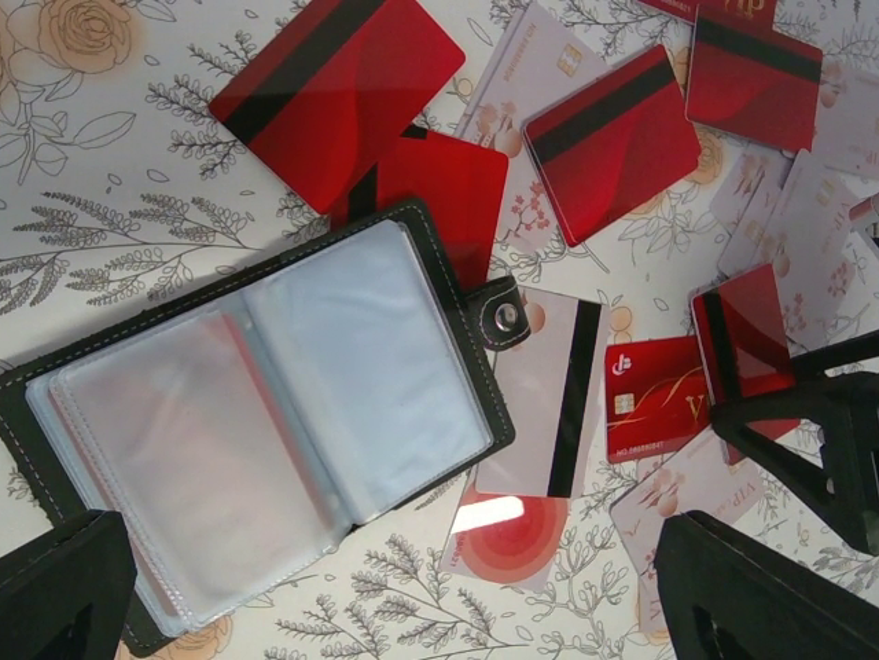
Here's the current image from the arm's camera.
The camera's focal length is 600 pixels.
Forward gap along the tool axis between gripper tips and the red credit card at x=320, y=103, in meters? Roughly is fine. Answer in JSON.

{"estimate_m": 0.15}

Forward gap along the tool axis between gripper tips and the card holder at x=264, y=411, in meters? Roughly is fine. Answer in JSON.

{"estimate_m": 0.10}

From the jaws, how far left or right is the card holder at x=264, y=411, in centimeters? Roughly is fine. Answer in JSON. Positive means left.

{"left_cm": 4}

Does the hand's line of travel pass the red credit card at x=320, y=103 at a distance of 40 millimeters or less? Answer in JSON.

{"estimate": false}

